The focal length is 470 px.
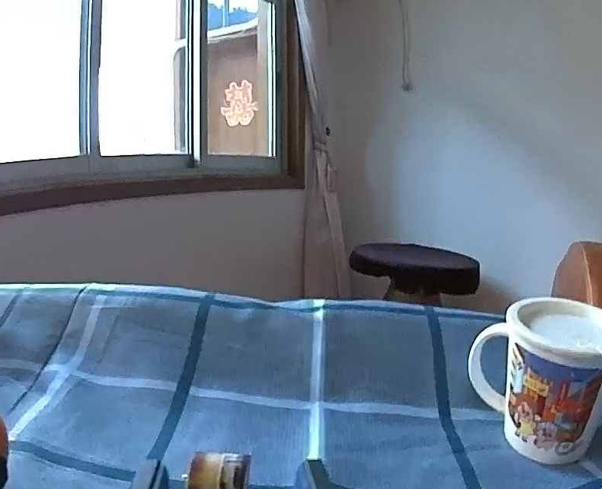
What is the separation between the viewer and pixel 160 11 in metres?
1.731

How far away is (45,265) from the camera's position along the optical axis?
1.300 meters

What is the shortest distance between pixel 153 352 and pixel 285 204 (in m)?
2.041

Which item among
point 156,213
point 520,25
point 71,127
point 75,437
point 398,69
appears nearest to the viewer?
point 75,437

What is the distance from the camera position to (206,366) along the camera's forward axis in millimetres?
368

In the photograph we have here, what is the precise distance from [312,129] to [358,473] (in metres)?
2.331

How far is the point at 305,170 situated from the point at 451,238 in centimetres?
84.6

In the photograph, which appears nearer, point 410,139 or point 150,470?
point 150,470

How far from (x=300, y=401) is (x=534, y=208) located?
7.302 ft

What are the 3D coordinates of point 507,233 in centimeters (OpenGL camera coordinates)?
(106.8, 10.2, -228.9)

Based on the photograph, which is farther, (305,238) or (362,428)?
(305,238)

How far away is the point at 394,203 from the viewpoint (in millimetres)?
2598

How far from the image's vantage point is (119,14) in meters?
1.554

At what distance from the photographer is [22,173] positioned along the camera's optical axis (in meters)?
1.257

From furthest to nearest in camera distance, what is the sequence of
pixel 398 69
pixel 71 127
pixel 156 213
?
1. pixel 398 69
2. pixel 156 213
3. pixel 71 127

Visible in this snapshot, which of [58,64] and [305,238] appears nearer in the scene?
[58,64]

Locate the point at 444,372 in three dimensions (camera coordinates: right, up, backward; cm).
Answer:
(12.2, -10.0, -36.9)

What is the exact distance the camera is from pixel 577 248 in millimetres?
1355

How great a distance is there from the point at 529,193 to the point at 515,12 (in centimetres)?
96.7

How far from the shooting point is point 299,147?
245.7 centimetres

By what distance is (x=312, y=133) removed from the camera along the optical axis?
247.8cm

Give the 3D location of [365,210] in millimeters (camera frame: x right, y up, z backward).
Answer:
(371, 200, -2687)

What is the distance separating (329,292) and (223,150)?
935 millimetres
